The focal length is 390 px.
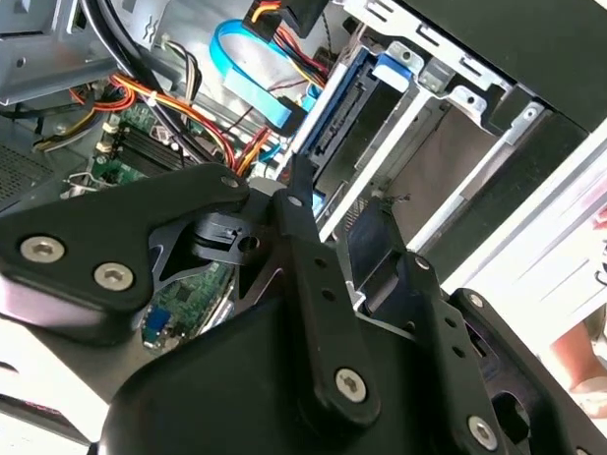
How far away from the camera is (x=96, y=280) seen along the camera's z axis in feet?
0.213

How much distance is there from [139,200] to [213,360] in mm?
42

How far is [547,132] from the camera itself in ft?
0.535

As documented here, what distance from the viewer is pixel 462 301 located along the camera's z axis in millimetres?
115

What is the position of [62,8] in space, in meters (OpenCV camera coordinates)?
(-0.133, -0.121, 0.211)

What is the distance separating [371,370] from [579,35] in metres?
0.154

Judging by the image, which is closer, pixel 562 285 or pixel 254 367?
pixel 254 367

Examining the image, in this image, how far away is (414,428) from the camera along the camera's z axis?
7.0 centimetres

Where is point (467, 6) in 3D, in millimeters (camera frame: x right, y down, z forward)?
(61, -83, 143)

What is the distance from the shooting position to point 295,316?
0.255 feet

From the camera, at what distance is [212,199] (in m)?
0.099

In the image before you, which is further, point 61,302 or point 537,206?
point 537,206

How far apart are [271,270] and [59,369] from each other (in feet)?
0.161

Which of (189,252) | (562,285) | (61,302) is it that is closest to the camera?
(61,302)

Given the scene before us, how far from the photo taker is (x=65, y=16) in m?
0.218

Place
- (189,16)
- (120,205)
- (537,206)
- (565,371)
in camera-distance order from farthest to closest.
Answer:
(565,371) → (537,206) → (189,16) → (120,205)

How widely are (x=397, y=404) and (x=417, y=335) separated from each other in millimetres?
23

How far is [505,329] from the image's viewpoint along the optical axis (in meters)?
0.109

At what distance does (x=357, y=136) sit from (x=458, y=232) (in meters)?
0.069

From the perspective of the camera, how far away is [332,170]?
20.3 centimetres

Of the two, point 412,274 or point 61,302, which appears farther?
point 412,274

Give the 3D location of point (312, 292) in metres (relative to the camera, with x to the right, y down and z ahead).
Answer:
(0.002, 0.013, 0.080)

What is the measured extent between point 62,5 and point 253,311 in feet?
0.741
